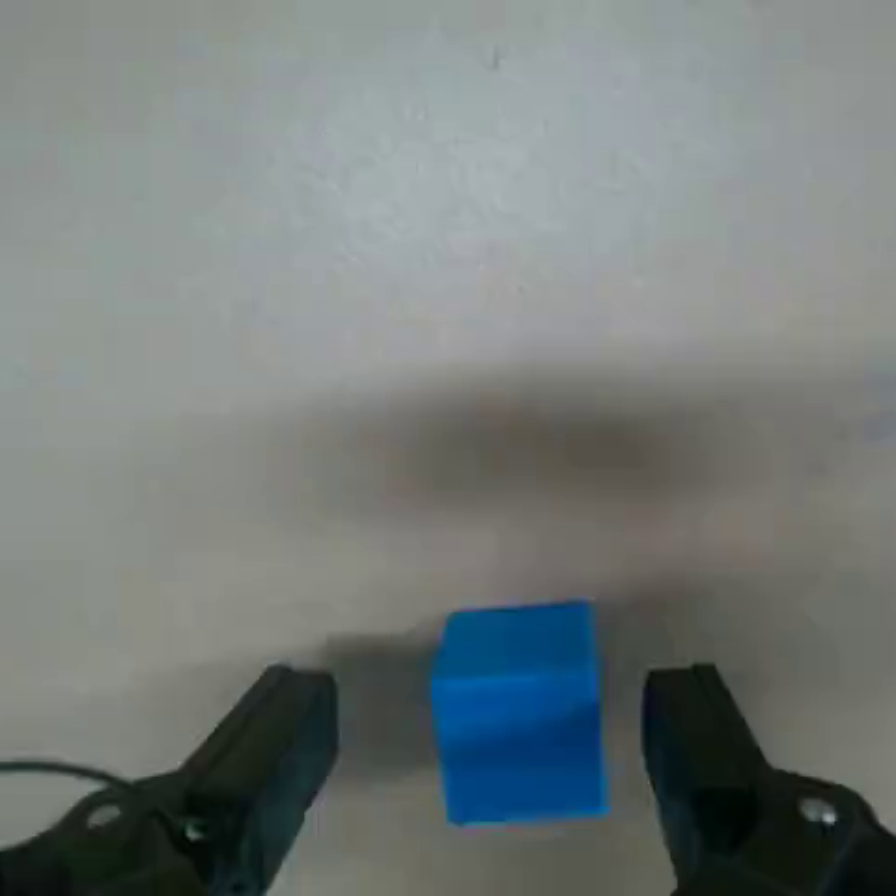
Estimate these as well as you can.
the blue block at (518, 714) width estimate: 3.3cm
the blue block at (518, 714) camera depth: 14.5cm
